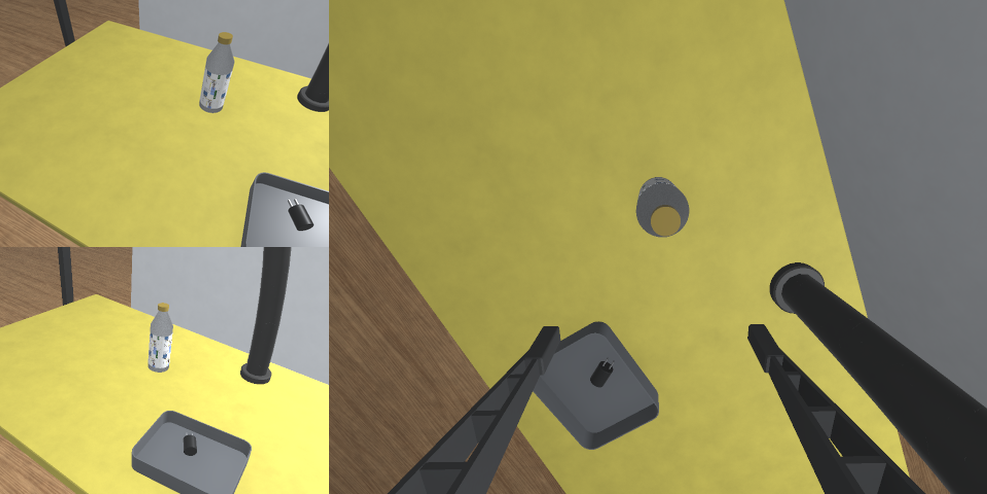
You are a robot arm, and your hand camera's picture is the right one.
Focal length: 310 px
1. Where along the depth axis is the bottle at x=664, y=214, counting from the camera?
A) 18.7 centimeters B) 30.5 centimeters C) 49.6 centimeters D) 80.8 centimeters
B
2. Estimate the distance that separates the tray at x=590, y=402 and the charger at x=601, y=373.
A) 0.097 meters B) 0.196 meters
A
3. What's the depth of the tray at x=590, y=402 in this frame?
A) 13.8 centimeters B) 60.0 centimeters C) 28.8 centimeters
B
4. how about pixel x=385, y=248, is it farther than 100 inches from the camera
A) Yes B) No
B
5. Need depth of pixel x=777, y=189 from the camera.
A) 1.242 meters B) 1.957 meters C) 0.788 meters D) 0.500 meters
D
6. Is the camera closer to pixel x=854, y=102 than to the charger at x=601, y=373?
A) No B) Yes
A
